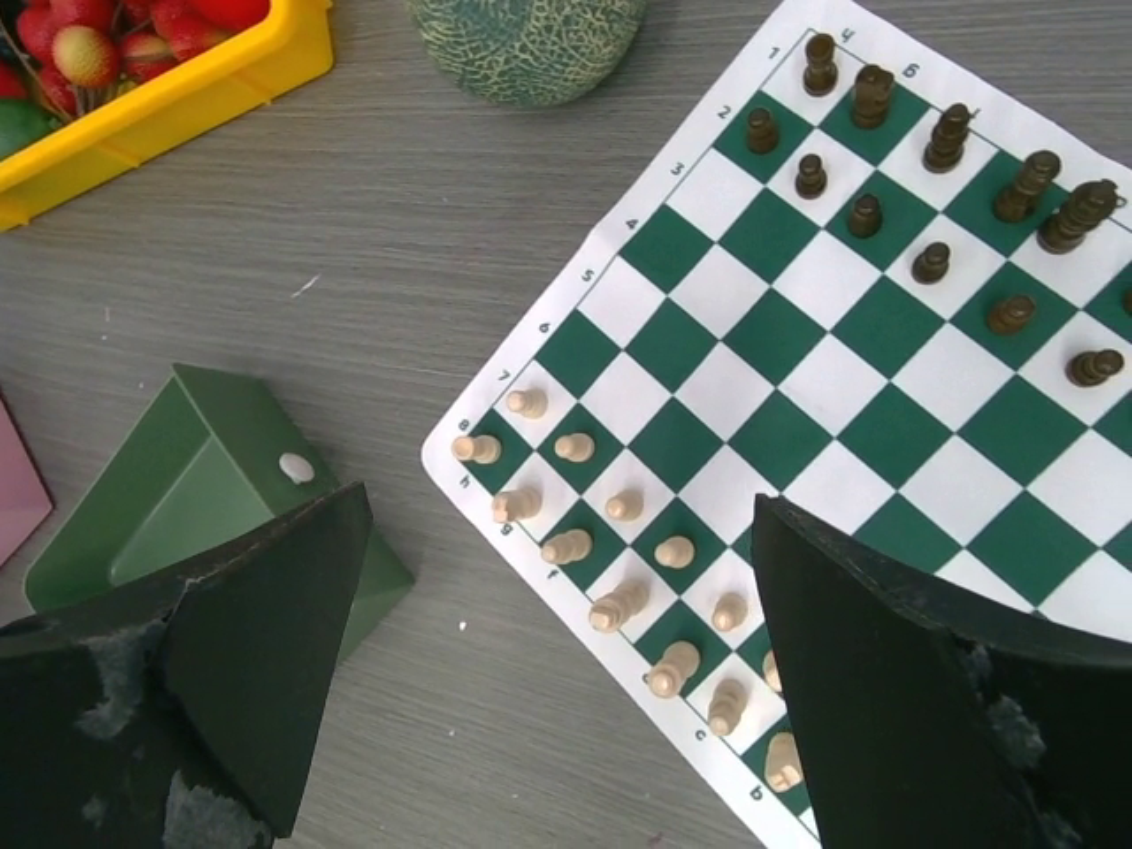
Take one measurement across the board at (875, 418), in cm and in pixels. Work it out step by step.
Physical size ≈ 33.3 cm
Endpoints: (639, 705), (1095, 152)
Size in the image = √((1095 - 639)² + (705 - 152)²) = 717 px
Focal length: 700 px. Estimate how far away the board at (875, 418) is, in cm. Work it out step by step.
Distance = focal length · physical size / size in the image = 700 · 33.3 / 717 = 32.5 cm
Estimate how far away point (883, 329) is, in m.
0.33
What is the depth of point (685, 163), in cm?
36.4
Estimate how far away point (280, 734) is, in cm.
10.7
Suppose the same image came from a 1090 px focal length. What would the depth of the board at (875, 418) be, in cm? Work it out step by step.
Distance = focal length · physical size / size in the image = 1090 · 33.3 / 717 = 50.6 cm
